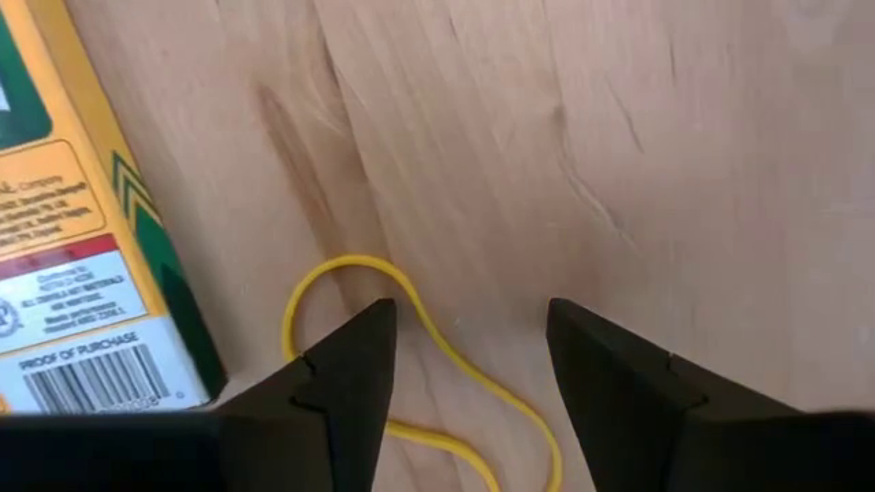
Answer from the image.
The off-center distance of the yellow box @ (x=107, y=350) from the gripper centerline is eight centimetres left.
